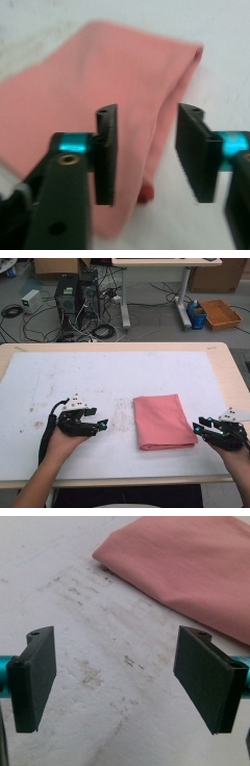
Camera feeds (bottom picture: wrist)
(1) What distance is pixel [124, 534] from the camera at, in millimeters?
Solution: ~227 mm
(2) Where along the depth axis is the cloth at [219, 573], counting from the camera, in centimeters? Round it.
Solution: ~22 cm
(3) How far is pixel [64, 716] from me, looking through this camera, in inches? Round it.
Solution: ~5 in
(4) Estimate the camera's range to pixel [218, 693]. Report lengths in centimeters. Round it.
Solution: ~8 cm
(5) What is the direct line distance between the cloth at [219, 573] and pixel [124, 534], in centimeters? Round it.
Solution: ~10 cm
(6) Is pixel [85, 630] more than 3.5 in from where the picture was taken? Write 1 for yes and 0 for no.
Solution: 1
